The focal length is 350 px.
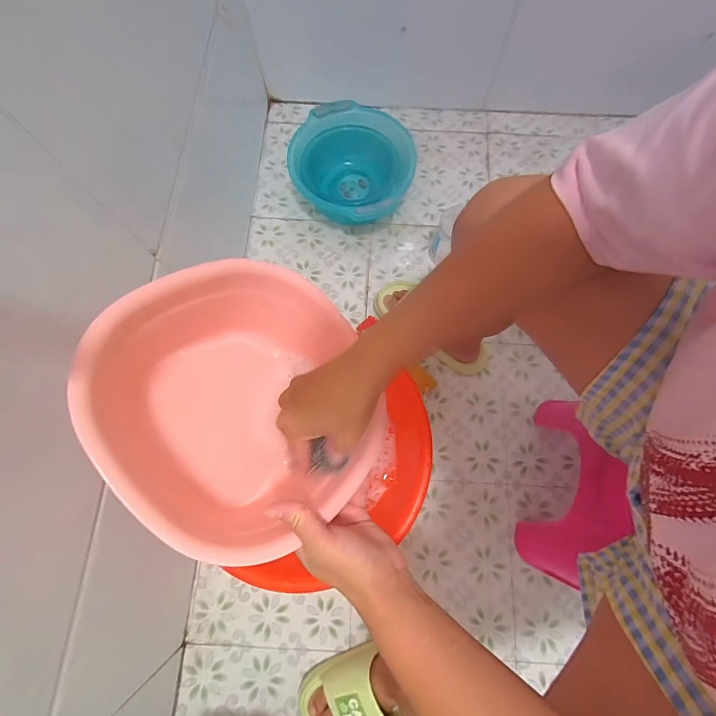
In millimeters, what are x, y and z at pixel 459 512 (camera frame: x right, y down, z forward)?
(203, 307, 686)

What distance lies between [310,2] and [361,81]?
10.50 inches

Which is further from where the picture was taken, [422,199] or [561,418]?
[422,199]

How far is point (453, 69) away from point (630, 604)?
1.28 meters

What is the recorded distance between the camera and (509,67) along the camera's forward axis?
3.168ft

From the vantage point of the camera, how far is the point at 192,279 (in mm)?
297

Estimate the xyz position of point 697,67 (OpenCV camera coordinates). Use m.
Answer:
(0.825, -0.706, 0.828)

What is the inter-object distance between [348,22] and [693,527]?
46.73 inches

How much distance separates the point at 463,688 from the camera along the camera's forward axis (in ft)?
0.70

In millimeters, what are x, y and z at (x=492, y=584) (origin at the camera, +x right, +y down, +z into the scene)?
(252, 425, 646)

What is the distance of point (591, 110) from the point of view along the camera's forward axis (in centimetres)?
101.4

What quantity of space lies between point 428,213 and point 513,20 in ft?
1.58

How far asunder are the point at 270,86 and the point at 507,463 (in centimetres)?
129.3

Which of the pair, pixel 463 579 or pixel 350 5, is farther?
pixel 350 5

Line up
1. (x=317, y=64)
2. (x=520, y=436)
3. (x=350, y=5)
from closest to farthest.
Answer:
(x=520, y=436) < (x=350, y=5) < (x=317, y=64)

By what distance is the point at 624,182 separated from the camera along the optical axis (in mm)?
203

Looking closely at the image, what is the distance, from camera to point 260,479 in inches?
14.11

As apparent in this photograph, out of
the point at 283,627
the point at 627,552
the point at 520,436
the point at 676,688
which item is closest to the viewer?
the point at 676,688

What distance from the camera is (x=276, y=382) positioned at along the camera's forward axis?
39.8 cm

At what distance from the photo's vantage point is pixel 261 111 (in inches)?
38.96

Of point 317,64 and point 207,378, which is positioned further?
point 317,64

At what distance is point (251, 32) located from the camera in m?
0.94

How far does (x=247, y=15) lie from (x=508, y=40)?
66.9cm
